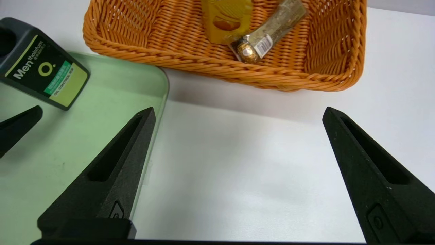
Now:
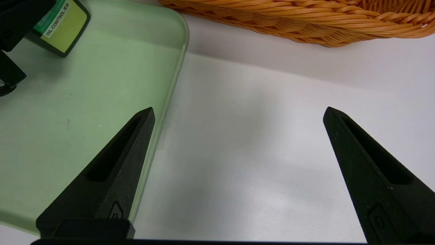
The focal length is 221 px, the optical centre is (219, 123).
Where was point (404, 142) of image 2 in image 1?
hidden
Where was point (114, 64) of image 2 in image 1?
[105, 112]
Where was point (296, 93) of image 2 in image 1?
[261, 131]
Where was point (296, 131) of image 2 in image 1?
[262, 163]
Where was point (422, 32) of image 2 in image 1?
[341, 87]
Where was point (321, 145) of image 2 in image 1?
[284, 174]
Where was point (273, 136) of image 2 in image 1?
[243, 168]
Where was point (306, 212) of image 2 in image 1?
[274, 234]
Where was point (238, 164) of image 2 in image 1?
[214, 195]
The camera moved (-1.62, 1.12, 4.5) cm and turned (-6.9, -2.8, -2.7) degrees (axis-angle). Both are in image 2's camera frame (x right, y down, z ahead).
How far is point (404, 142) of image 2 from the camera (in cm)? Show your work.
In image 1: hidden, so can't triangulate
Depth by eye: about 23.0 cm
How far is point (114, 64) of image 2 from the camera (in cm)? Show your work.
In image 1: (105, 112)
Lens distortion: small
Without the rotation = (105, 112) rotated by (6.9, 2.8, 2.7) degrees = (118, 81)
Shift in y = 81 - 64 = 17 px
Pixels from centre = 81 - 123 = -42 px
Depth = (focal length * move down - pixels from centre * move ahead) / shift = (221 * 1.12 - (-42) * 4.5) / 17 = (247.52 - (-189)) / 17 = 436.52 / 17 = 25.7 cm
